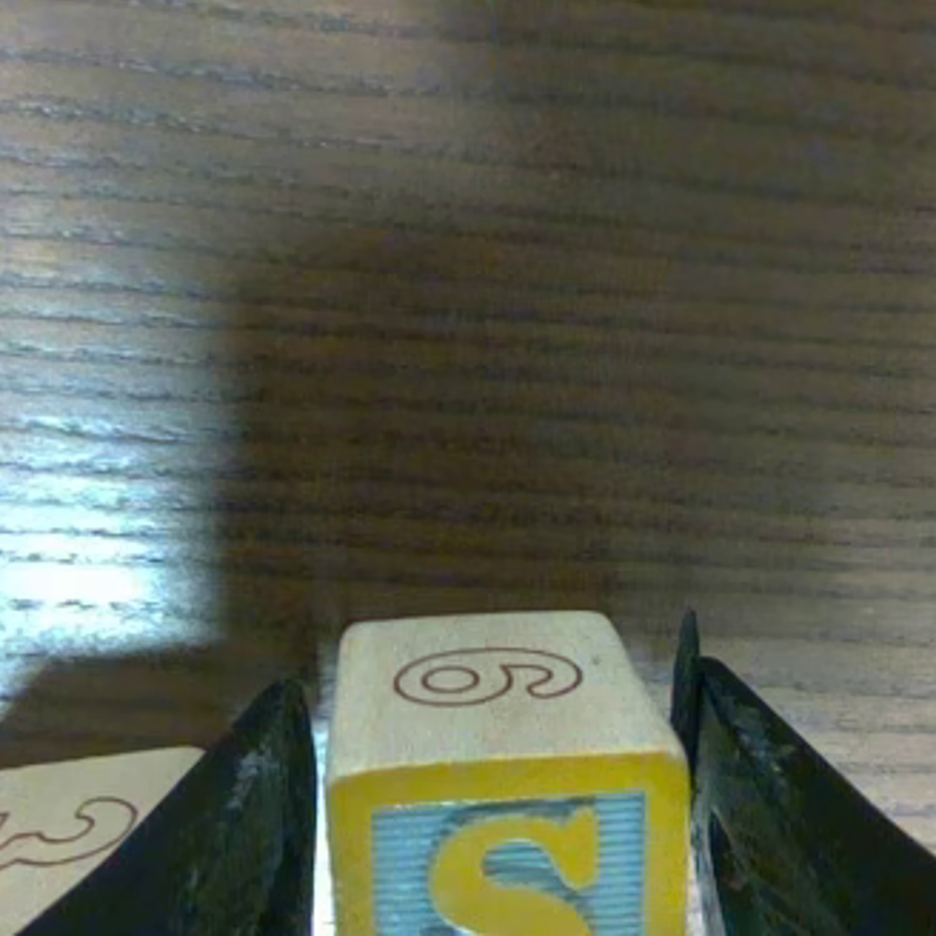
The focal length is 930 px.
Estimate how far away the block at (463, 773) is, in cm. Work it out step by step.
True size ≈ 3.0 cm
Endpoints: (329, 773), (686, 773)
Size in the image = 686 − 329 = 357 px
Distance = focal length × true size ÷ size in the image = 930 × 3.0 ÷ 357 = 7.8 cm
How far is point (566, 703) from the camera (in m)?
0.085
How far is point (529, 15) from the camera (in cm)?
9.3
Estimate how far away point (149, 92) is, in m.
0.091
